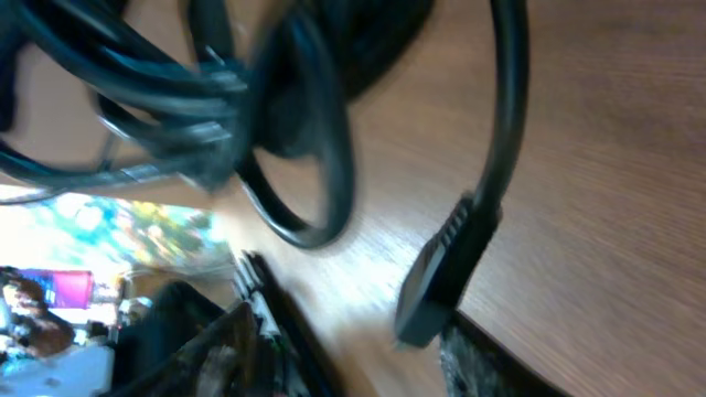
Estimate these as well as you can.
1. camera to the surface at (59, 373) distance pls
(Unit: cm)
It's roughly 26.6 cm from the lens.
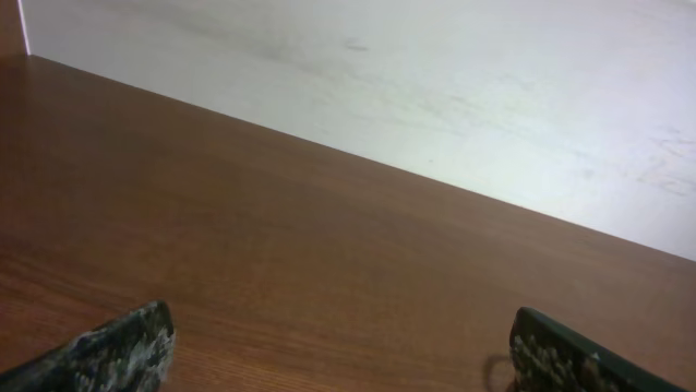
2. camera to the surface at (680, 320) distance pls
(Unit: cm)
It's roughly 47.6 cm from the lens.
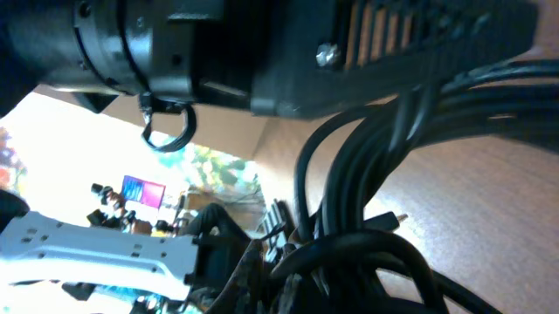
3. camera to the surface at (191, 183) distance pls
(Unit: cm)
It's roughly 254.5 cm from the lens.
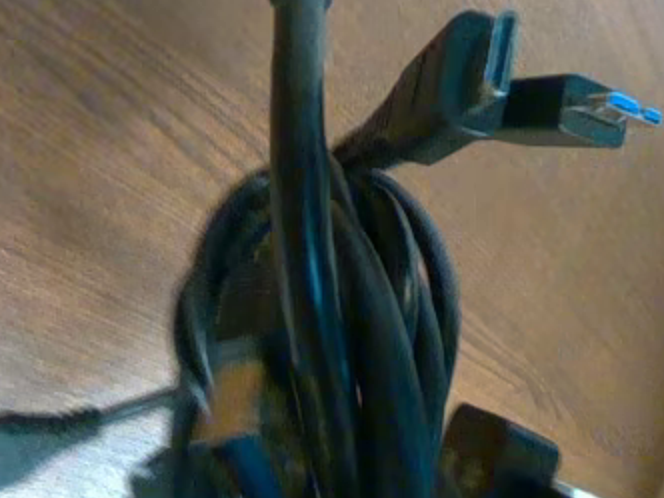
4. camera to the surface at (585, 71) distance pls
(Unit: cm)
It's roughly 48.3 cm from the lens.
